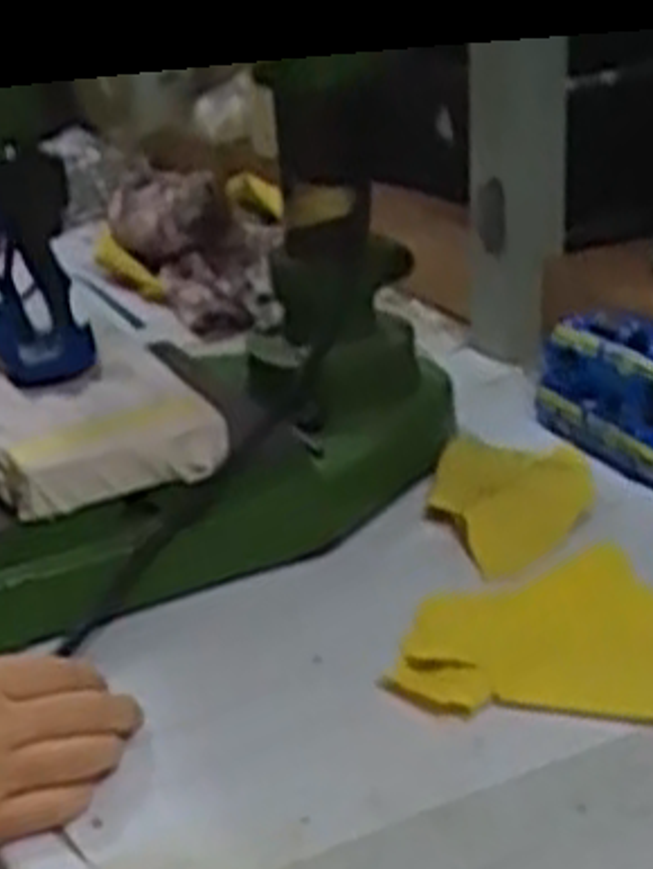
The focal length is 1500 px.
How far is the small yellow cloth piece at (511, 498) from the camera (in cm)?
74.2
